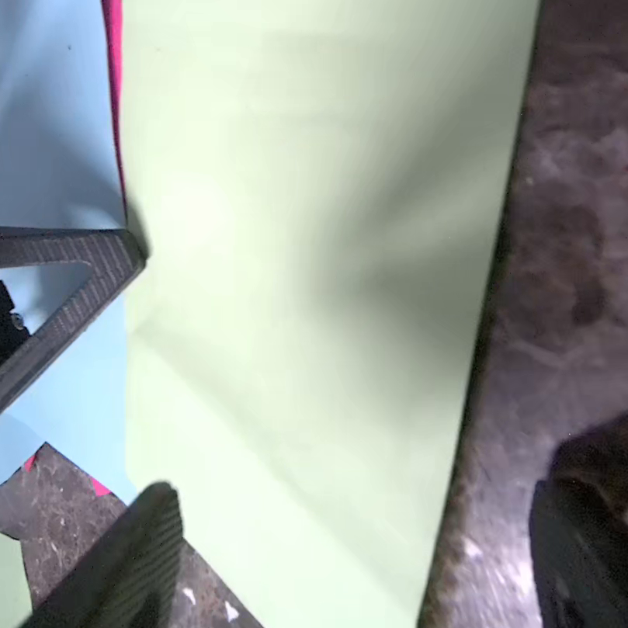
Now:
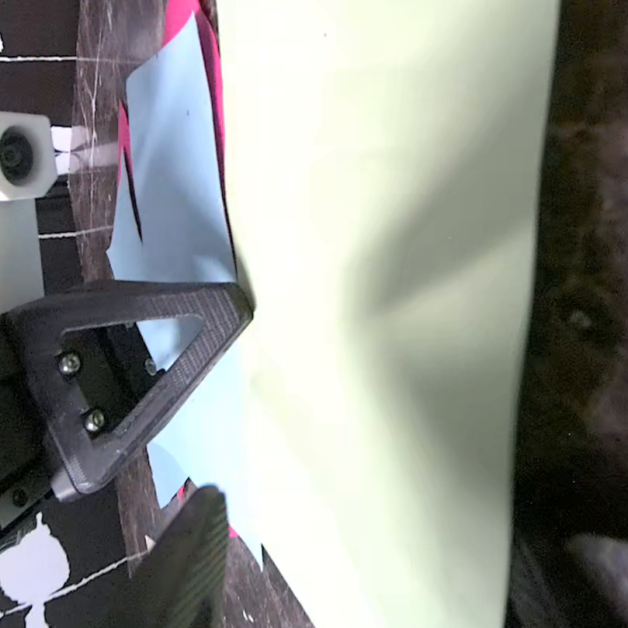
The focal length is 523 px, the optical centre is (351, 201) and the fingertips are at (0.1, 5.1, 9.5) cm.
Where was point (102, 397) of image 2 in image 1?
out of view
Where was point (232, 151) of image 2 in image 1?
[130, 94]
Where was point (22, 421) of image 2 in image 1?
out of view
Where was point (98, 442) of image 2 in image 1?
out of view
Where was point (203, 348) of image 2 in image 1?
[90, 296]
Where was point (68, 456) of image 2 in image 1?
out of view
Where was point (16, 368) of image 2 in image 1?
out of view
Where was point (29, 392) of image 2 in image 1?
out of view
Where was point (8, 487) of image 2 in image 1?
out of view
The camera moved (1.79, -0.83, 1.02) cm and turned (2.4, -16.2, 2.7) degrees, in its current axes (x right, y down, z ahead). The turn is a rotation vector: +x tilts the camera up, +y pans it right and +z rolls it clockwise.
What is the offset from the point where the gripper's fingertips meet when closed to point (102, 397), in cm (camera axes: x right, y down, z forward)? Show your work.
In image 1: out of view, so can't triangulate
Depth by eye ≈ 17.7 cm
Right of the camera ≈ -8.4 cm
Down from the camera ≈ 6.2 cm
From the fingertips = (right, down, depth) − fingertips = (-8.4, 6.2, 17.7) − (0.1, 5.1, 9.5) = (-8.5, 1.1, 8.2) cm
Is that point where the fingertips would close? no
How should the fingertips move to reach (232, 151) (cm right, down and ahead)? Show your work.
In image 1: (130, 94)
Lens distortion: small
Without the rotation = (130, 94) rotated by (-2.4, 16.2, -2.7) degrees = (287, 130)
Shift in x = 287 − 232 = 55 px
Pixels from centre = 287 − 351 = -64 px
Depth = (focal length × move right − pixels from centre × move ahead) / shift = (523 × 1.79 − (-64) × 1.02) / 55 = (936.17 − (-65.28)) / 55 = 1001.45 / 55 = 18.2 cm
Right of the camera = (x − centre x) × depth / focal length = (232 − 351) × 18.2 / 523 = -4.1 cm
Down from the camera = (y − centre y) × depth / focal length = (151 − 201) × 18.2 / 523 = -1.7 cm
From the fingertips = (right, down, depth) − fingertips = (-4.1, -1.7, 18.2) − (0.1, 5.1, 9.5) = (-4.2, -6.8, 8.7) cm
Is that point where the fingertips would close? no
